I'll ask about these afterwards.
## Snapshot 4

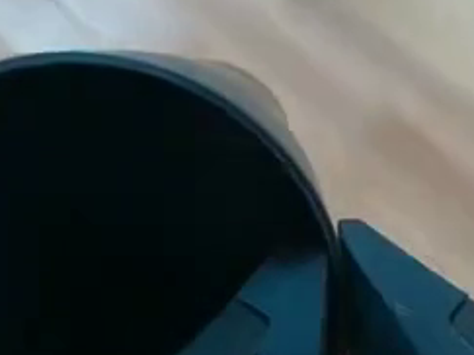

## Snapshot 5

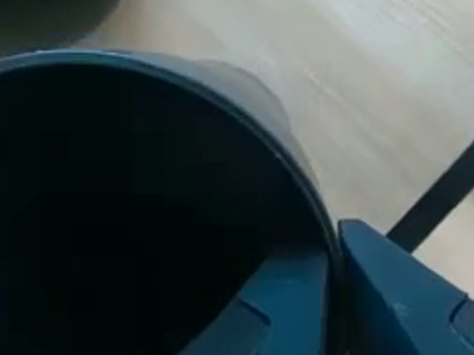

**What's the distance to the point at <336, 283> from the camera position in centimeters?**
The point at <336, 283> has a depth from the camera of 9.1 centimeters.

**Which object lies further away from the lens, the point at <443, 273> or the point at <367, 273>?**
Of the pair the point at <443, 273> and the point at <367, 273>, the one farther out is the point at <443, 273>.

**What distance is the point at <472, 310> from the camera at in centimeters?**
The point at <472, 310> sits 7.1 centimeters from the camera.

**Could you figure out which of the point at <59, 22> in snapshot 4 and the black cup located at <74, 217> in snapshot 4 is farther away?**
Of the two, the point at <59, 22> in snapshot 4 and the black cup located at <74, 217> in snapshot 4, the farther is the point at <59, 22> in snapshot 4.

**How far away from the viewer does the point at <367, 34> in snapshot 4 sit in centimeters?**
In camera coordinates, the point at <367, 34> in snapshot 4 has a depth of 38.0 centimeters.

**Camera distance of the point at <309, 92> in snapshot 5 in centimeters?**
The distance from the camera to the point at <309, 92> in snapshot 5 is 26.1 centimeters.

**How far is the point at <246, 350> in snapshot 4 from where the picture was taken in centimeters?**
The distance from the camera to the point at <246, 350> in snapshot 4 is 6.5 centimeters.

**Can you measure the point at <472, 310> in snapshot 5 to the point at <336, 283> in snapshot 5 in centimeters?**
In the real scene, the point at <472, 310> in snapshot 5 and the point at <336, 283> in snapshot 5 are separated by 2.4 centimeters, point to point.

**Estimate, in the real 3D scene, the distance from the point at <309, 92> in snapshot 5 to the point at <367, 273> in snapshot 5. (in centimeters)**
The distance separating the point at <309, 92> in snapshot 5 and the point at <367, 273> in snapshot 5 is roughly 18.6 centimeters.

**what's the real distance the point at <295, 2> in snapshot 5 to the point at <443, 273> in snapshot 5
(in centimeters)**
distance from the point at <295, 2> in snapshot 5 to the point at <443, 273> in snapshot 5 is roughly 21.2 centimeters

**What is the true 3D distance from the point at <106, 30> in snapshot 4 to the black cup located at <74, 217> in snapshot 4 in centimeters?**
The 3D distance between the point at <106, 30> in snapshot 4 and the black cup located at <74, 217> in snapshot 4 comes to 30.5 centimeters.

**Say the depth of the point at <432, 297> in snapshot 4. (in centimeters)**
The point at <432, 297> in snapshot 4 is at a depth of 7.4 centimeters.

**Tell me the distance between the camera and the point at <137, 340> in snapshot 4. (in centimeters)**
The point at <137, 340> in snapshot 4 appears at a camera distance of 15.0 centimeters.

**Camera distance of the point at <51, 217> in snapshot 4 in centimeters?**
Seen from the camera, the point at <51, 217> in snapshot 4 lies at a depth of 14.3 centimeters.

